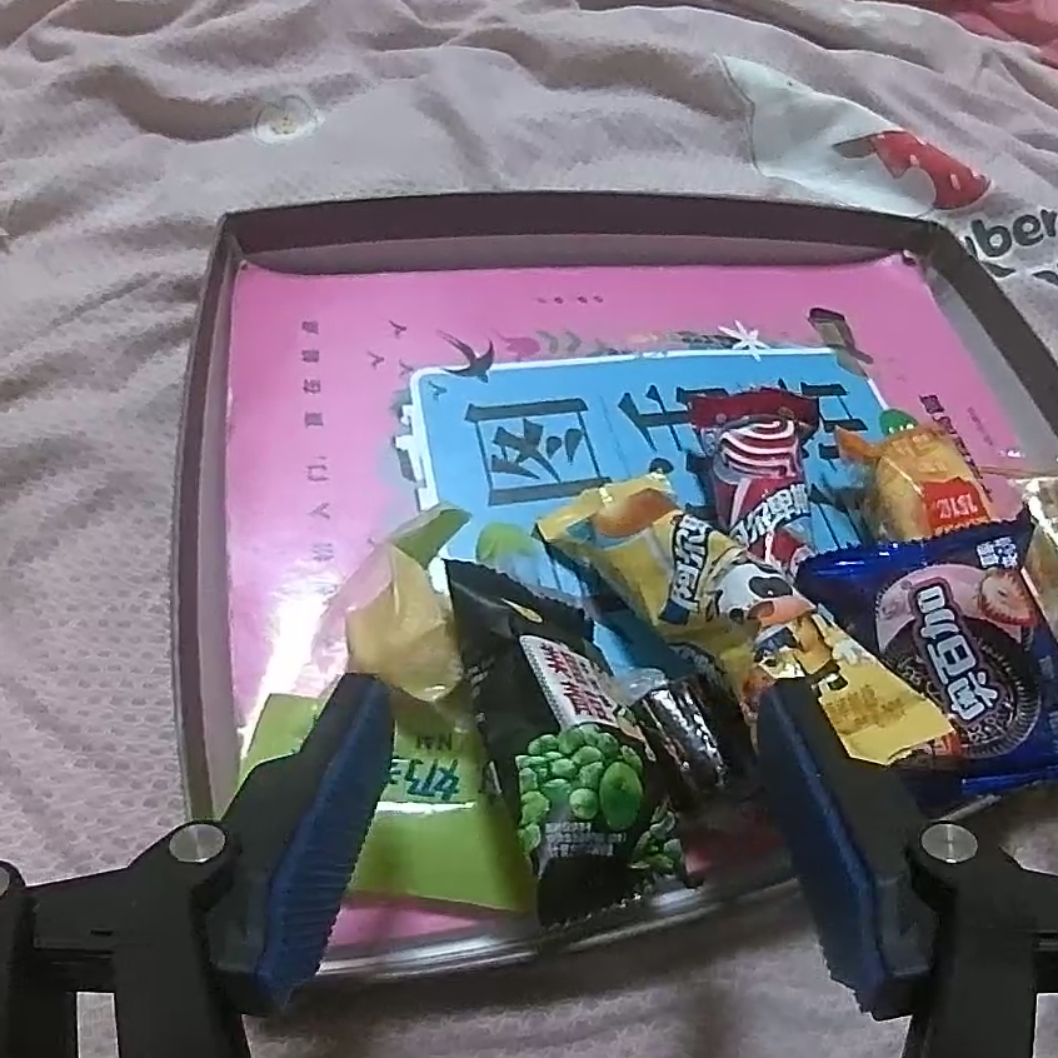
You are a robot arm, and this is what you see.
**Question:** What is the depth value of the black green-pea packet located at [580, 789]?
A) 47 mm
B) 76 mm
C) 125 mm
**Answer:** C)

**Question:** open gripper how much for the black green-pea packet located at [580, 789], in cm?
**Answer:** 2.6 cm

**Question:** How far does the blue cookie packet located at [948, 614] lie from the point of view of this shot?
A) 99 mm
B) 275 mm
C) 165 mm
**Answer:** C)

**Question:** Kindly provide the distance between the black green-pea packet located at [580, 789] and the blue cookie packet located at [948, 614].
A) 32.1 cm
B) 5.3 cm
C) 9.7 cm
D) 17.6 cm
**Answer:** C)

